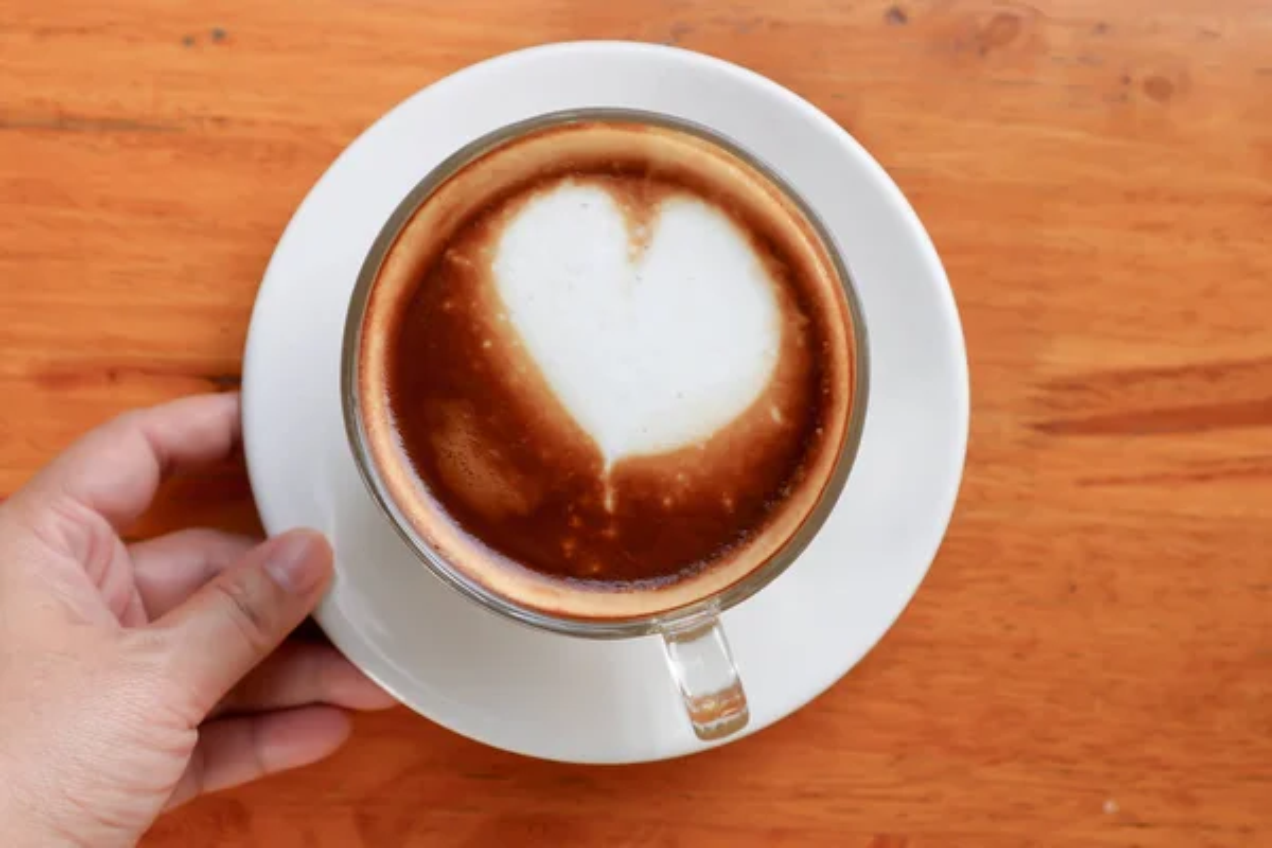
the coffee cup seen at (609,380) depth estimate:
14 in
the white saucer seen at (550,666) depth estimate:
15 in
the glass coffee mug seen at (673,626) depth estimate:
14 in
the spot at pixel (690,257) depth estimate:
14 in
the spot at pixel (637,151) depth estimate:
15 in
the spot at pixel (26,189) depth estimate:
16 in
